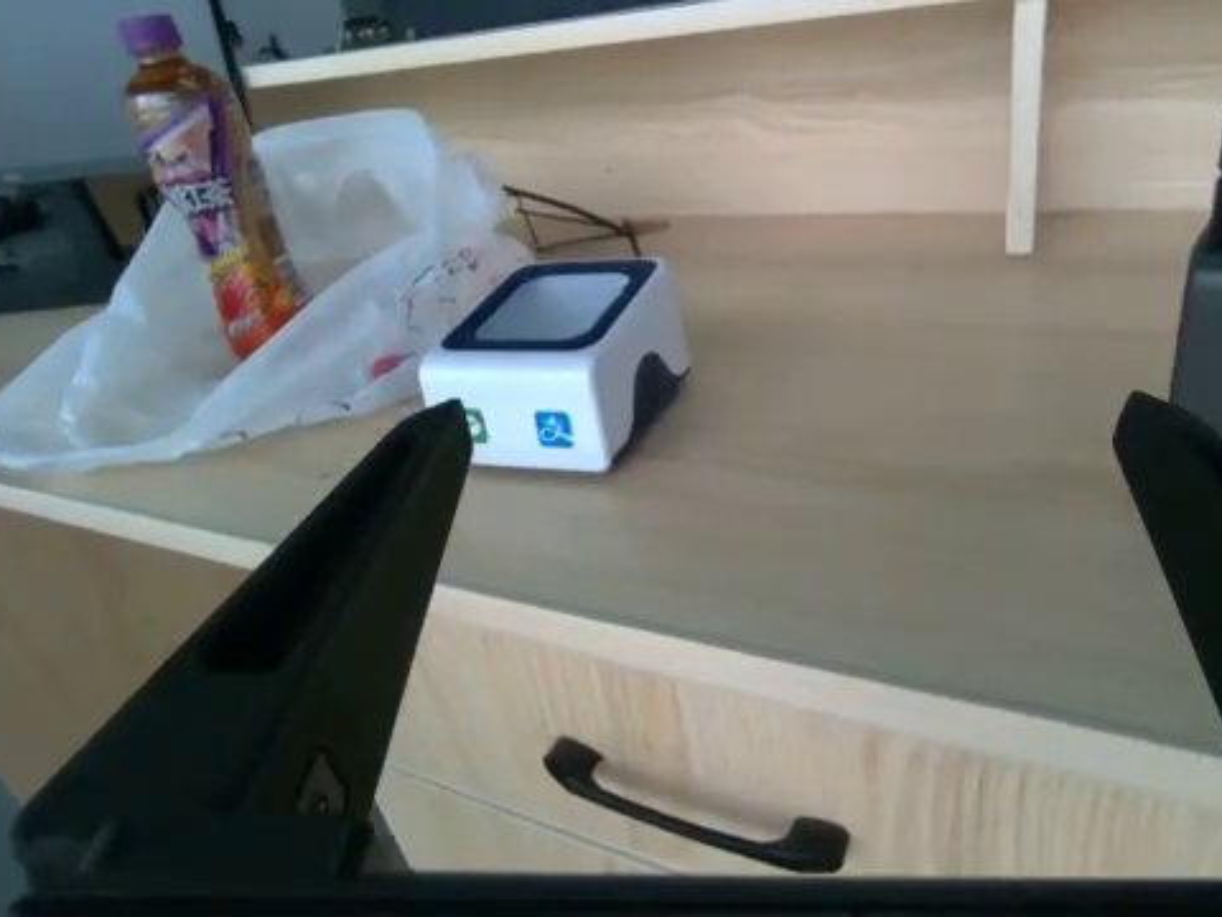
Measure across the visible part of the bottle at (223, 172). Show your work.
Real span ≈ 6.2 cm
Edges: (164, 197), (256, 159)
Span in pixels = √((256 − 164)² + (197 − 159)²) = 100 px
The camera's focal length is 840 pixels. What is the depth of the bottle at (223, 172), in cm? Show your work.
Depth = focal length × real span ÷ span in pixels = 840 × 6.2 ÷ 100 = 52.1 cm
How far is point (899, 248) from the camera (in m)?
0.62
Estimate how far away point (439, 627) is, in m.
0.35
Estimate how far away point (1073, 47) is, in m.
0.56
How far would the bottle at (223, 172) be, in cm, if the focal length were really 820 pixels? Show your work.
Depth = focal length × real span ÷ span in pixels = 820 × 6.2 ÷ 100 = 50.8 cm
